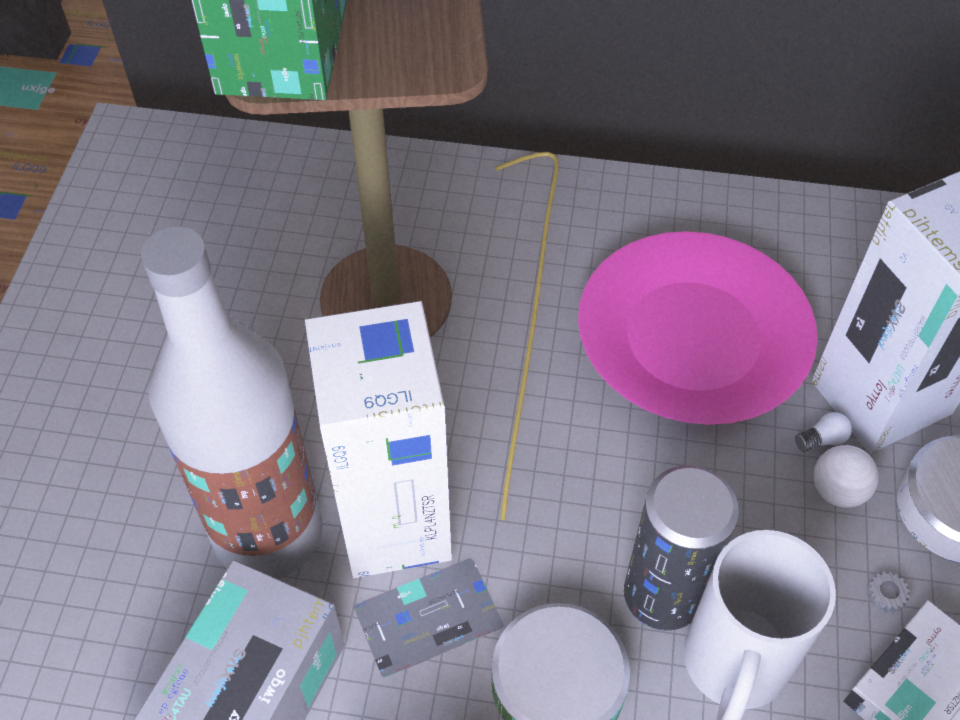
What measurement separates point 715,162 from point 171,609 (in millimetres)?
640

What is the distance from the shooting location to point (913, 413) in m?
0.81

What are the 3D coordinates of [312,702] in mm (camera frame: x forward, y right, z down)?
(734, -105, 215)

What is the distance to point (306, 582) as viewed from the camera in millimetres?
785

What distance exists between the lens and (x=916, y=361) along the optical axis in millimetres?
746

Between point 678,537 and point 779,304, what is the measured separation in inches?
12.01

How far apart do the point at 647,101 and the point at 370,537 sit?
0.51 metres

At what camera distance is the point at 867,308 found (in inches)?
30.42

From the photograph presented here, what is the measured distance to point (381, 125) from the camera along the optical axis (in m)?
0.76

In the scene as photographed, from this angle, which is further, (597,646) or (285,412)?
(597,646)

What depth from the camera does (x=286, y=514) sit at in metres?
0.73

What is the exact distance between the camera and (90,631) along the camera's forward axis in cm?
76.5

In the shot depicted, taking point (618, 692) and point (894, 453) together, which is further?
point (894, 453)

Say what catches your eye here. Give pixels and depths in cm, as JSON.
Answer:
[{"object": "can", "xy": [678, 545], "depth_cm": 65.9}]

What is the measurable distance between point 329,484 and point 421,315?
212 mm

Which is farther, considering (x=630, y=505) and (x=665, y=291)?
(x=665, y=291)

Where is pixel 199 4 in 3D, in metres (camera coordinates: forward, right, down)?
(0.589, -0.141, -0.179)

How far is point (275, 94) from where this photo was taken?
636 millimetres
